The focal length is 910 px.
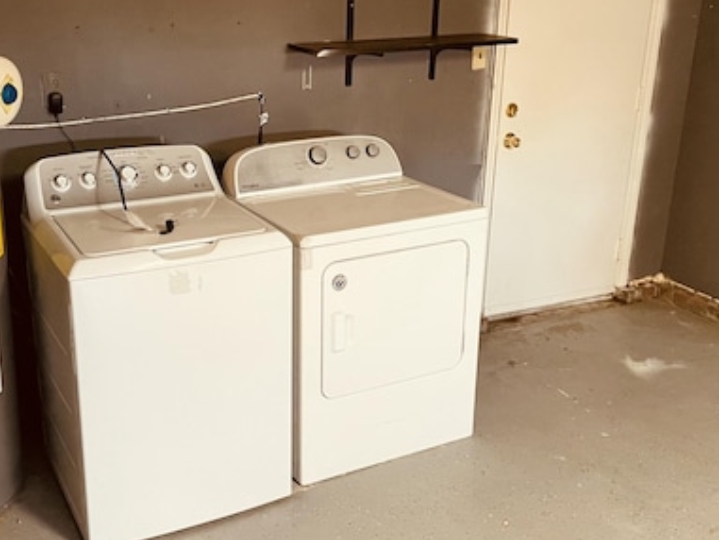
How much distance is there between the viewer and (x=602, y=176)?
4108 mm

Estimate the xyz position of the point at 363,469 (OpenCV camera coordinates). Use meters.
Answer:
(0.01, 0.63, 2.88)

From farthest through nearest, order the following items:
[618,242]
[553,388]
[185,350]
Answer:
[618,242], [553,388], [185,350]

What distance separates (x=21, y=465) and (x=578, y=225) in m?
2.59

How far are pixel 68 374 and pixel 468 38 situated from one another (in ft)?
6.51

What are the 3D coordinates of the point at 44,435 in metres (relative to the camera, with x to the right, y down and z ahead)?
(-1.01, 0.53, 2.83)

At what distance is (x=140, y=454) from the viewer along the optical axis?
2.38m

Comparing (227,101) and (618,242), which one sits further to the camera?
(618,242)

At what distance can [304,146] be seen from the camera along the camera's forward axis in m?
3.06

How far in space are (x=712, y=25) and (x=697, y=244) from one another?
951mm

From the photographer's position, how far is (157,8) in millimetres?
2896

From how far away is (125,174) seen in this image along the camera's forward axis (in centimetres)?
272

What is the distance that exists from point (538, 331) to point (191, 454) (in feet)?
6.43

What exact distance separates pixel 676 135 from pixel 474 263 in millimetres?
1813

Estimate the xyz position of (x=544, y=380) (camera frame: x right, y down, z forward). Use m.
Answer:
(0.70, 0.42, 3.53)

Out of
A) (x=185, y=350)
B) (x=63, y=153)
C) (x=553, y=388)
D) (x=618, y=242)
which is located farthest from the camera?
(x=618, y=242)

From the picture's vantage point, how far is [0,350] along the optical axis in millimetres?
2439

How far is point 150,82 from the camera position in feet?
9.68

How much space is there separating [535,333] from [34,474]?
2.16 meters

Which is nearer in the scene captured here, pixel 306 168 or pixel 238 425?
pixel 238 425

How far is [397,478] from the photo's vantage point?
2843mm

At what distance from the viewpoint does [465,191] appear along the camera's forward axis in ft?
12.3

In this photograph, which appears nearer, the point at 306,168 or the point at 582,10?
the point at 306,168
